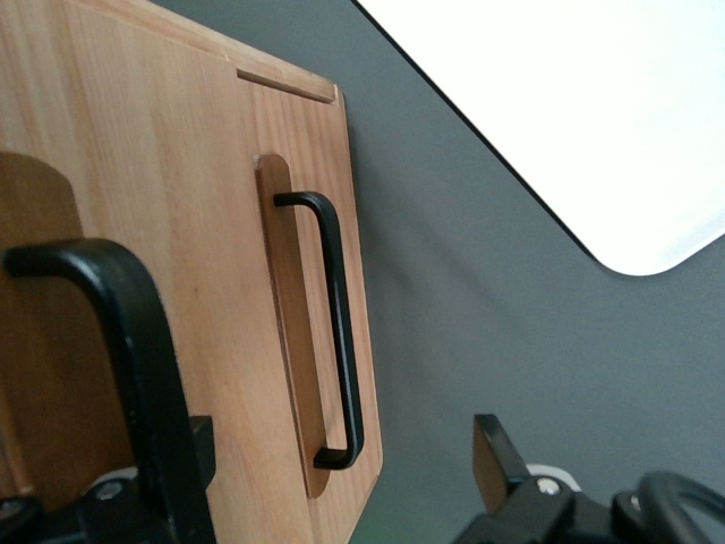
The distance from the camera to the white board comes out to 28.6 centimeters.
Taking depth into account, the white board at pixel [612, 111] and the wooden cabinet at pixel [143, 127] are 28.1 centimeters apart.
